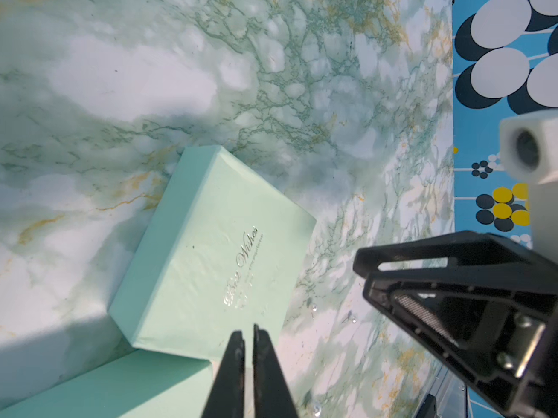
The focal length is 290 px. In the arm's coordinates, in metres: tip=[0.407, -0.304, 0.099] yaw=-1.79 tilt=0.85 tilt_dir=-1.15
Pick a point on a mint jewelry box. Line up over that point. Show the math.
Mint jewelry box: at (211, 249)
Going straight down, the gripper lands at: (172, 307)
Error right in the picture ≈ 0.022 m
Error up in the picture ≈ 0.022 m
Picture right, in the arm's axes = (cos(yaw), sin(yaw)) = (cos(-1.79), sin(-1.79)) = (-0.217, -0.976)
Picture up, in the arm's axes = (-sin(yaw), cos(yaw)) = (0.976, -0.217)
Move = error right × picture right + error up × picture up = 0.022 × (-0.217, -0.976) + 0.022 × (0.976, -0.217) = (0.017, -0.026) m
New position = tip + move = (0.407, -0.304) + (0.017, -0.026) = (0.424, -0.330) m
Length of the move = √(0.017² + (-0.026)²) = 0.031 m
Lined up already (within 0.02 m)? 0.031 ≥ 0.02, so no
